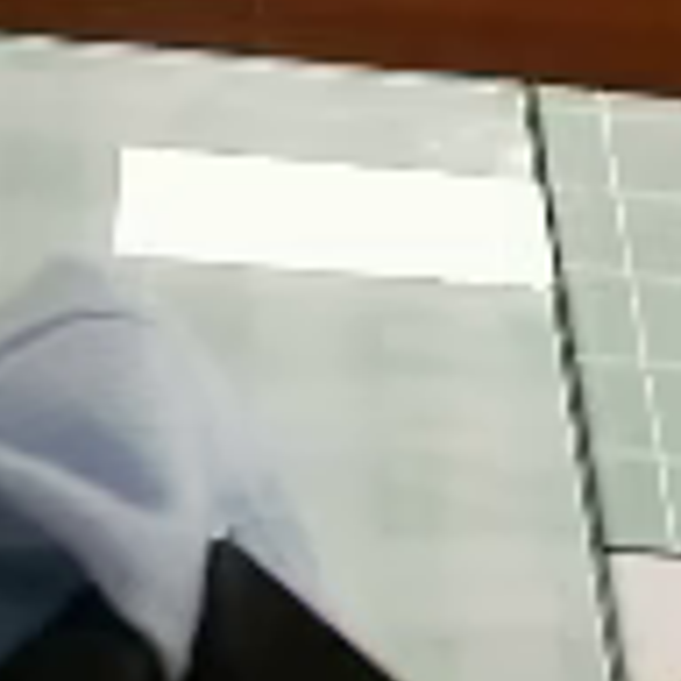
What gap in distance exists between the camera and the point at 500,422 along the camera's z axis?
71.8cm

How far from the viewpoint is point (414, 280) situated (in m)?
0.746

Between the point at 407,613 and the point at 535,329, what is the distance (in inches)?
6.17

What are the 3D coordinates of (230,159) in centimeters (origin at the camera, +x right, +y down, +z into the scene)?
(-5.1, -8.5, 75.9)

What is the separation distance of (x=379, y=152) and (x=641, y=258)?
13.3 cm

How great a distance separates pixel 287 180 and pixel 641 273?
0.564 feet

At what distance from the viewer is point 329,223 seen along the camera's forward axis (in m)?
0.753

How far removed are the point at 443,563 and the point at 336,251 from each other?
0.510ft

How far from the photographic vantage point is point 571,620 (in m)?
0.676

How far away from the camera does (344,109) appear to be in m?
0.791

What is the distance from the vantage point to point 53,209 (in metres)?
0.721

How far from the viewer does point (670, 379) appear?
0.754 meters

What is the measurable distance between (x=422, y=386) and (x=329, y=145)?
5.30 inches

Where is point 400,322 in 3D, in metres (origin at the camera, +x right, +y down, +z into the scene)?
(0.027, -0.008, 0.732)

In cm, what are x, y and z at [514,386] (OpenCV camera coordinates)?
(7.6, 2.0, 72.9)

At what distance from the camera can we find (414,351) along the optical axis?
2.383ft

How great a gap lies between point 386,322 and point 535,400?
0.073 m

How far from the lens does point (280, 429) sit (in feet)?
2.258
